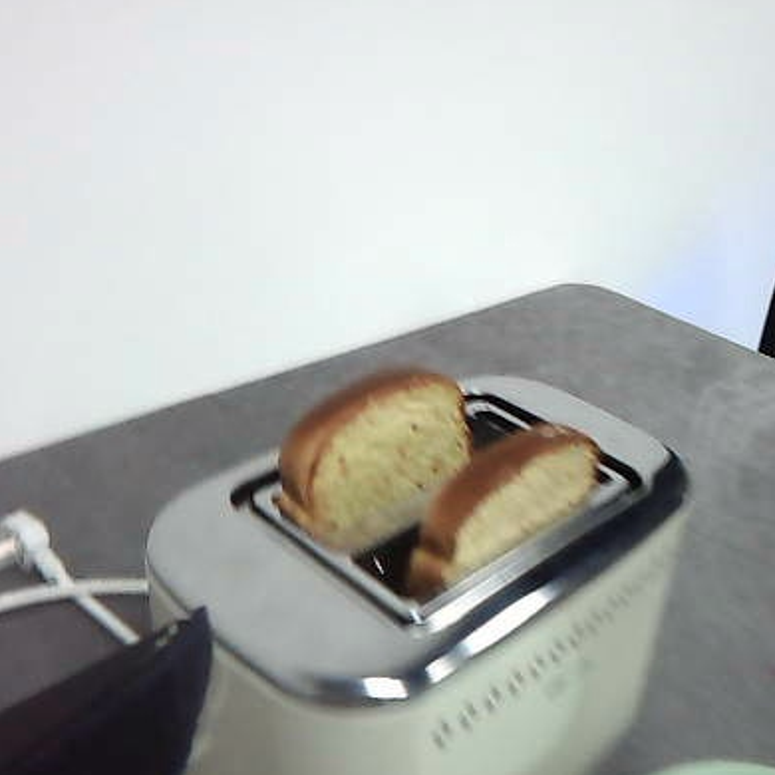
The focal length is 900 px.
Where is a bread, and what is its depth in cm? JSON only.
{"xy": [370, 454], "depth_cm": 41.0}
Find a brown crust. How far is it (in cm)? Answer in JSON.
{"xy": [303, 444], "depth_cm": 38.9}
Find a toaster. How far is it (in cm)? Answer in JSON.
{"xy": [388, 736], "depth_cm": 33.1}
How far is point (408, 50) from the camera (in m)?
0.83
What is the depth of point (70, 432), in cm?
74.2
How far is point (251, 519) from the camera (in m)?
0.39
